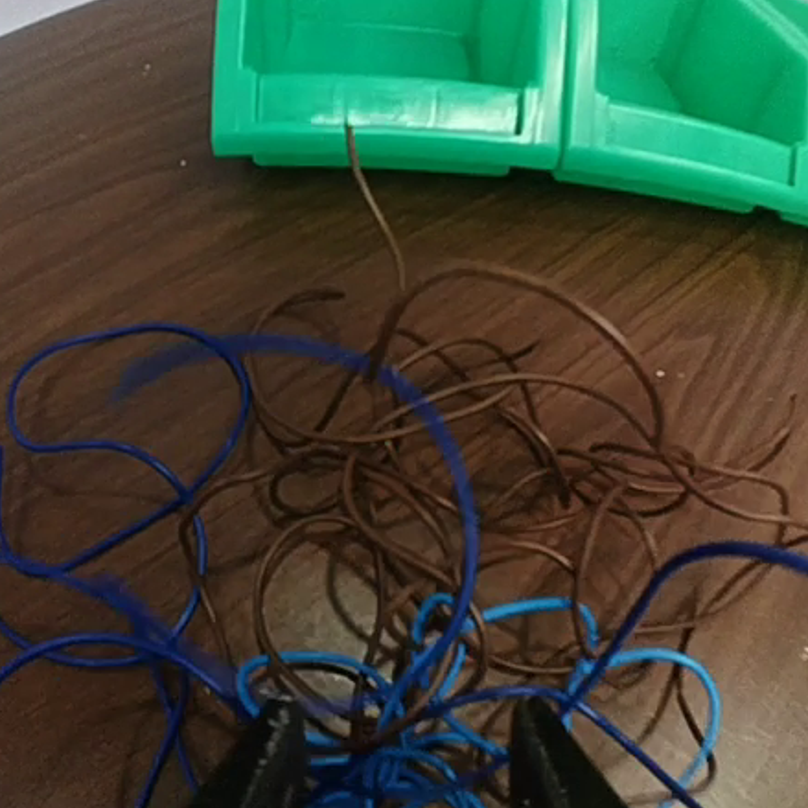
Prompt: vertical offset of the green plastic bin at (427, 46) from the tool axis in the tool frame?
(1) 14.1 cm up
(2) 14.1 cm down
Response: (1)

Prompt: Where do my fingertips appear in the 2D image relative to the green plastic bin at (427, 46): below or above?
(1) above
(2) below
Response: (2)

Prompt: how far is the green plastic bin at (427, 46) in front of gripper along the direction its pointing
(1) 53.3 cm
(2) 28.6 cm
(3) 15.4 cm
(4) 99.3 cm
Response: (2)

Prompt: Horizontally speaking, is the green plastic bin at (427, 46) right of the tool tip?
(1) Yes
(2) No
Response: (1)

